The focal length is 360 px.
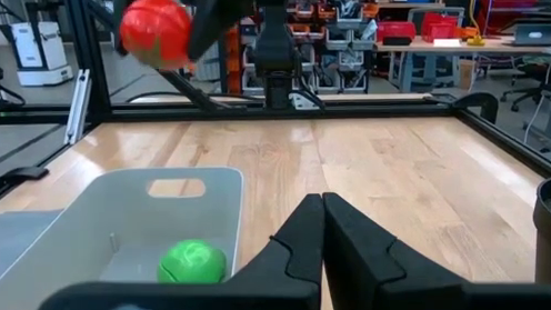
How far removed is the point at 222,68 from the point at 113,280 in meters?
2.268

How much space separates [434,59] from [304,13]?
127.1 centimetres

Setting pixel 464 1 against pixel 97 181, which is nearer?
pixel 97 181

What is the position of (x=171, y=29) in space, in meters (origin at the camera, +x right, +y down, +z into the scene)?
(-0.075, -0.091, 0.259)

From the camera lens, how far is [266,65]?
678 mm

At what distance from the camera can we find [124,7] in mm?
290

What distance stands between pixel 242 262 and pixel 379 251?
297mm

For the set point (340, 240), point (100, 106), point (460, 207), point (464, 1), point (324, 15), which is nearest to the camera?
point (340, 240)

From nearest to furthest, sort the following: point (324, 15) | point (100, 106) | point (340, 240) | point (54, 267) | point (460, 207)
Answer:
1. point (340, 240)
2. point (54, 267)
3. point (460, 207)
4. point (100, 106)
5. point (324, 15)

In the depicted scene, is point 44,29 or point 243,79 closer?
point 243,79

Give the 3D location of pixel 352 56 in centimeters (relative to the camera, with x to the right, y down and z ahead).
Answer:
(48.3, -61.7, 221.2)

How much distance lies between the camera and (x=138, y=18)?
25.7cm

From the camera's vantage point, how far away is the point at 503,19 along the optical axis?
3.484 meters

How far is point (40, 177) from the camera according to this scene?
51.0 cm

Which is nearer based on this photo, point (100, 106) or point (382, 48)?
point (100, 106)

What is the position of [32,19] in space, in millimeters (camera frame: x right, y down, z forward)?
(-2404, -1344, 3553)

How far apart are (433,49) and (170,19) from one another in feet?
7.588

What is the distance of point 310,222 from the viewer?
0.083m

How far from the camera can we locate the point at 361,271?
65mm

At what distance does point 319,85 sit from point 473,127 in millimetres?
1730

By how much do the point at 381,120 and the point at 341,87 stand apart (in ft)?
5.396

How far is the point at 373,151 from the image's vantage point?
1.895 ft

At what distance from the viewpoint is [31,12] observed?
3538 millimetres
